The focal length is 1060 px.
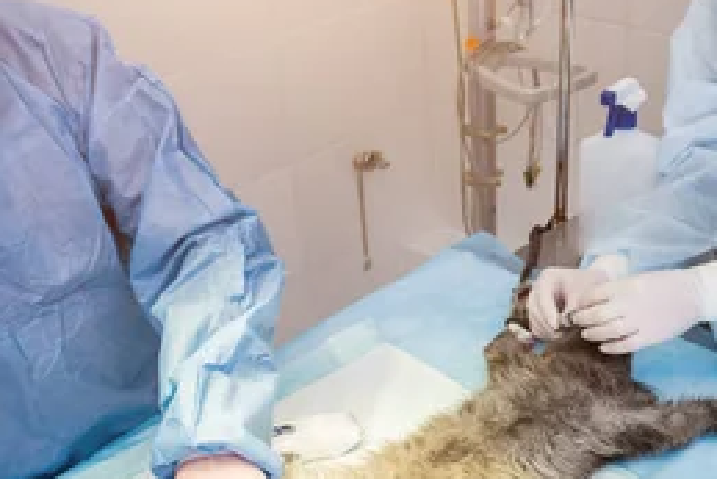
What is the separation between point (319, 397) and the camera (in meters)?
1.75

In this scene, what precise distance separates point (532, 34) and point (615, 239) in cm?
160

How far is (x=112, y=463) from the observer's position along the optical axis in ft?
5.39

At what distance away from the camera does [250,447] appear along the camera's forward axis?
147 cm

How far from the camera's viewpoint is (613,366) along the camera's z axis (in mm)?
1724

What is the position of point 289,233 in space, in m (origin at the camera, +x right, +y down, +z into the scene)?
(-0.22, -0.01, 3.46)

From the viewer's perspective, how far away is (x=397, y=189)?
3.78 meters

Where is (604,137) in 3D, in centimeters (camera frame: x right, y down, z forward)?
(50, -21, 214)

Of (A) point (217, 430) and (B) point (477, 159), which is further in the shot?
(B) point (477, 159)

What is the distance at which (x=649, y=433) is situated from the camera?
5.13 ft

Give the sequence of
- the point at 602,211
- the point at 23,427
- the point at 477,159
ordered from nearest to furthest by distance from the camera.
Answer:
the point at 23,427 → the point at 602,211 → the point at 477,159

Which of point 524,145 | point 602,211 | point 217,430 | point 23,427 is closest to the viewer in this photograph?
point 217,430

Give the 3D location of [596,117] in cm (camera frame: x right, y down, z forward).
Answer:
(77, -39, 340)

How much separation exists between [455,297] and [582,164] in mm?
411

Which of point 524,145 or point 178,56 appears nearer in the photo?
point 178,56

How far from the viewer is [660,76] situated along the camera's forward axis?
3089mm

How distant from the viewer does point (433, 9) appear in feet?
11.9

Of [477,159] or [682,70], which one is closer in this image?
[682,70]

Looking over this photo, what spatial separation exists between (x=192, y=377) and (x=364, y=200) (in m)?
2.21

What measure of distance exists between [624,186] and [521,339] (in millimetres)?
498

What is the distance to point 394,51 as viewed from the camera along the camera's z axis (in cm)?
358

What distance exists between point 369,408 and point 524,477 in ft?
0.96

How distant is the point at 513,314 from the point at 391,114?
1887 mm
